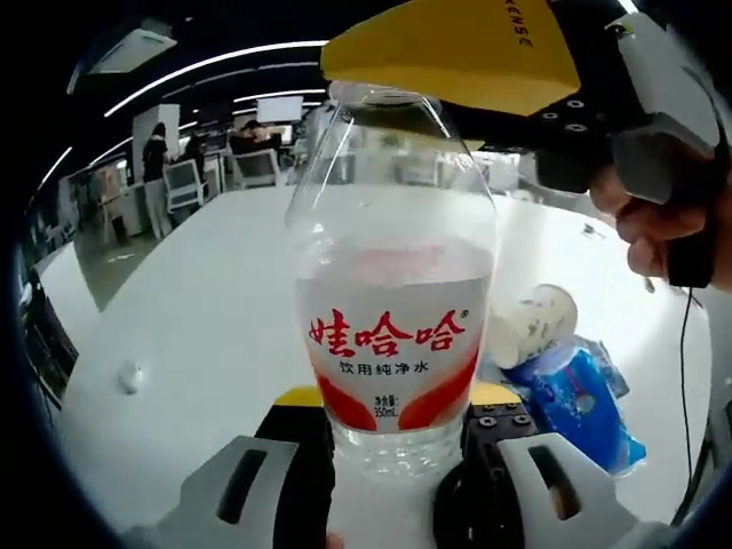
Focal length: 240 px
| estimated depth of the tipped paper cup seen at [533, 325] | 18 centimeters |
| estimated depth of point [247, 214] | 53 centimeters |
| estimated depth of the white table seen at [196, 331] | 21 centimeters |
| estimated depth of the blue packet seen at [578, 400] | 15 centimeters |
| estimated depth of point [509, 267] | 41 centimeters |
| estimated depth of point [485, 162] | 153 centimeters |
